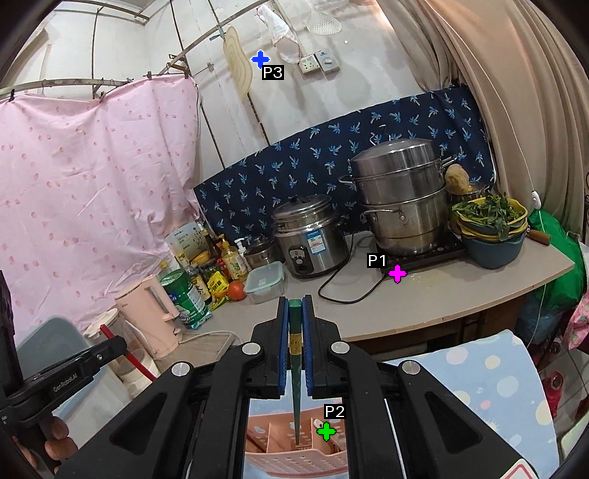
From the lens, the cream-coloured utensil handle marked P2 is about 23.9 centimetres away.
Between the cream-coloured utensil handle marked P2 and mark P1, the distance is 52.0 centimetres.
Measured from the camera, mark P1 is 64.9 centimetres away.
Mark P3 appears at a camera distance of 86.6 centimetres.
